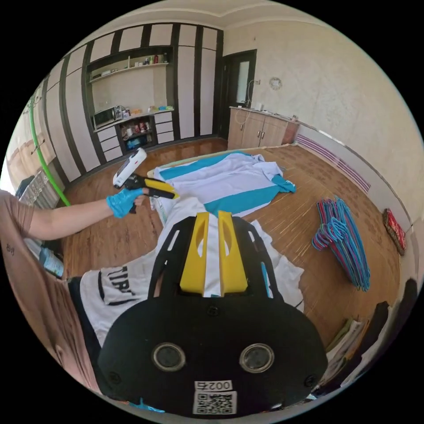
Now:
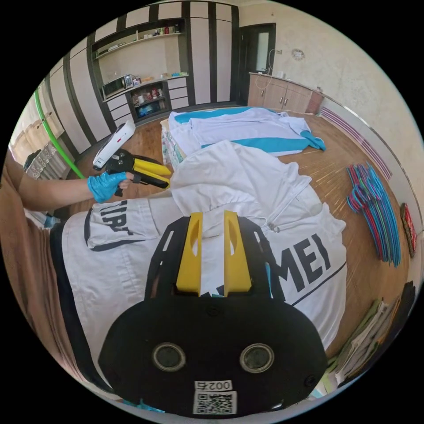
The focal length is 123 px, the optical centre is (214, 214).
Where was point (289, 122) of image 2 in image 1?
[263, 167]
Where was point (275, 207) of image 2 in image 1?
hidden
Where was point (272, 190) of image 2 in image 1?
hidden
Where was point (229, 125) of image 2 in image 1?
[207, 182]
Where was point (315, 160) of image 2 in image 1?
[283, 208]
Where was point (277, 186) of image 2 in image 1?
hidden
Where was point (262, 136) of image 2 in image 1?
[235, 193]
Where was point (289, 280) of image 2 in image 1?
hidden
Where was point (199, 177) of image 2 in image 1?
hidden
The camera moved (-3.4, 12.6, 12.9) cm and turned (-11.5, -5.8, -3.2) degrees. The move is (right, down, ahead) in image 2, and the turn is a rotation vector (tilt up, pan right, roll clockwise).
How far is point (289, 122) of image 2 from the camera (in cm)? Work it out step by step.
Same point in image 1: (263, 167)
Lens distortion: too large to triangulate
Depth ≈ 59.5 cm
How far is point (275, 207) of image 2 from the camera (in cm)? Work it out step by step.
Same point in image 1: hidden, so can't triangulate
Depth ≈ 29.6 cm
